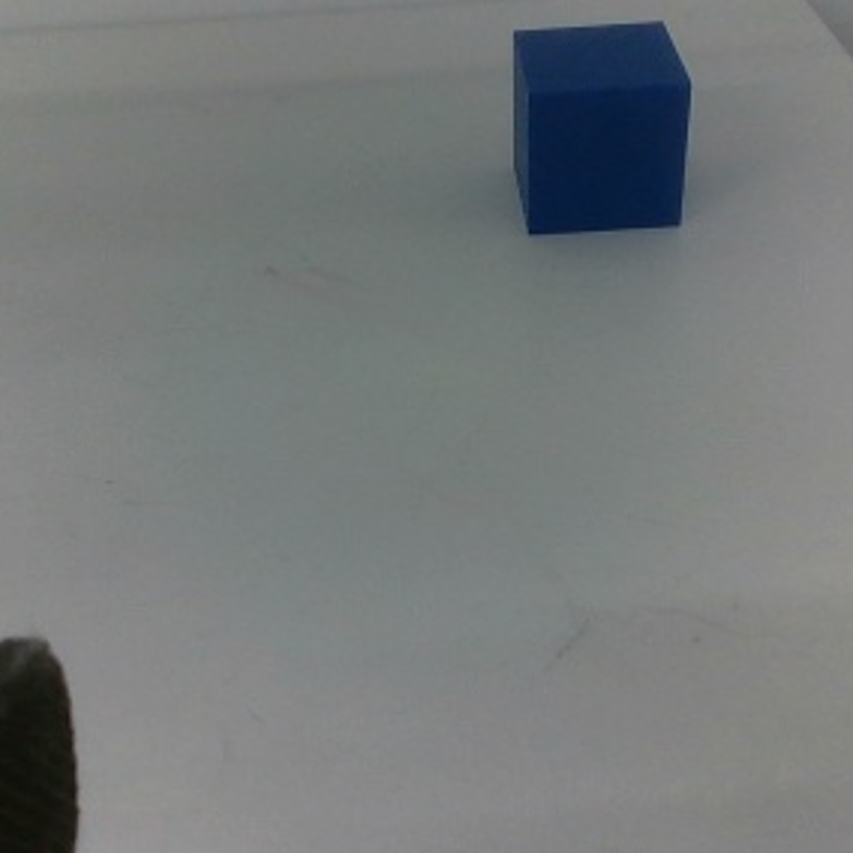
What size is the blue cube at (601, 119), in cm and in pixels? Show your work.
True size ≈ 6.9 cm
Edges: (596, 28), (608, 229)
Size in pixels = √((608 - 596)² + (229 - 28)²) = 201 px
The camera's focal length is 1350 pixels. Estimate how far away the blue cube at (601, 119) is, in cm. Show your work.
Depth = focal length · true size / size in pixels = 1350 · 6.9 / 201 = 46.3 cm
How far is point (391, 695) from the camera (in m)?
0.293
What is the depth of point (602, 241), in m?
0.444
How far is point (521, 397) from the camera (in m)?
0.377
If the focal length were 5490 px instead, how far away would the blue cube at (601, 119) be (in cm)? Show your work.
Depth = focal length · true size / size in pixels = 5490 · 6.9 / 201 = 188.5 cm
